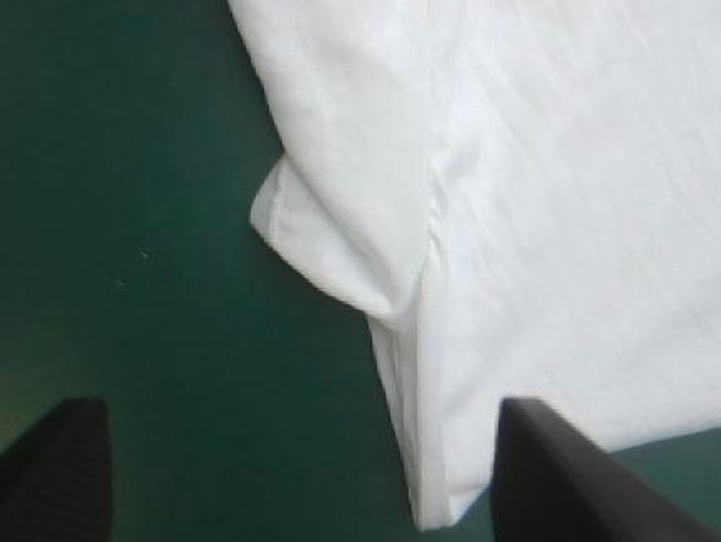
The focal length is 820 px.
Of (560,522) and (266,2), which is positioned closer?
(560,522)

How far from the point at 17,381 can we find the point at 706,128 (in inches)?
10.25

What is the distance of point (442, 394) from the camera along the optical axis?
0.286 meters

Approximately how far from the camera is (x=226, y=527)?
290 mm

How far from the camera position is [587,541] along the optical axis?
0.090 metres

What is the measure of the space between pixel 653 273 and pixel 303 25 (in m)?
0.149

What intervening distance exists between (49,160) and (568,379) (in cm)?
20.2

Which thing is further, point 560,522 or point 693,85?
point 693,85

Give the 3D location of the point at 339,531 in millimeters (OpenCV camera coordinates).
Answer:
(-8, 91, 291)

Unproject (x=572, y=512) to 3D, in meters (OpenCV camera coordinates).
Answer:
(0.023, 0.026, 0.093)

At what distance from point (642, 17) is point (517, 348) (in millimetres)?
125

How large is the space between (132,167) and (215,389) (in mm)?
87

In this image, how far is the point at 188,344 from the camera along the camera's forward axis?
293mm

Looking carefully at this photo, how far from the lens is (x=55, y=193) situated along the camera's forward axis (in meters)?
0.295

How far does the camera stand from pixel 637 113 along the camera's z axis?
0.297 metres

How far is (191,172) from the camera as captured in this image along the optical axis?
11.65 inches

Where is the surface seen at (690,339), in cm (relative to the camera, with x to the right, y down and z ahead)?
(11.2, 2.3, 29.4)

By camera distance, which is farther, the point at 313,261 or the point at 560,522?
the point at 313,261

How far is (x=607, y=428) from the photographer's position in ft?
0.961

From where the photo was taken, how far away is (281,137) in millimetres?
286

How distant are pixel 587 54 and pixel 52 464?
0.837ft
